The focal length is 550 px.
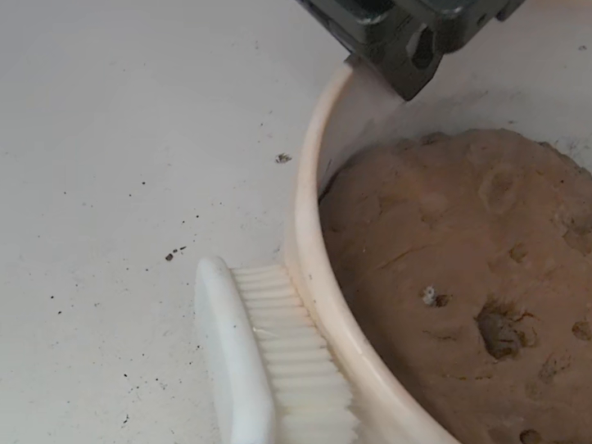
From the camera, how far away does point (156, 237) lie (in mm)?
352

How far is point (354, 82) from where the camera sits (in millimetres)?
217

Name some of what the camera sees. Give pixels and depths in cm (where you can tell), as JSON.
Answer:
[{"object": "brush", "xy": [239, 369]}, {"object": "brown soil mass", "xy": [537, 335], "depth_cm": 22.2}]

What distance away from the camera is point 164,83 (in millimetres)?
432

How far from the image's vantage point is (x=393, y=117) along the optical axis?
25.8cm

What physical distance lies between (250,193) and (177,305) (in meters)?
0.095

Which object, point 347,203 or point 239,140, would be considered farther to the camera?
point 239,140

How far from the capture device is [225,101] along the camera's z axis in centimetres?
43.0

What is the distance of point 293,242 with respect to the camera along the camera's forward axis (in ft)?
0.535

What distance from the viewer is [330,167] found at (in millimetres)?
233

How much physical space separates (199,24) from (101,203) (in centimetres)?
18.5

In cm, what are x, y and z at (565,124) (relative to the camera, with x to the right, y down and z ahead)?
(11.1, -3.5, 27.8)

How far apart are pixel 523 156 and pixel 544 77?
3.0 centimetres

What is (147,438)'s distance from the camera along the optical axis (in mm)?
277

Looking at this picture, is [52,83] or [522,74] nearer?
[522,74]

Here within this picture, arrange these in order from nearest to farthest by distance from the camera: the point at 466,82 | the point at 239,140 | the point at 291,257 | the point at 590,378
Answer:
the point at 291,257 < the point at 590,378 < the point at 466,82 < the point at 239,140

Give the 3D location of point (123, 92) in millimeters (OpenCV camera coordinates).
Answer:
(-131, -90, 419)

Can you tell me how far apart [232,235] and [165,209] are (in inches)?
1.87
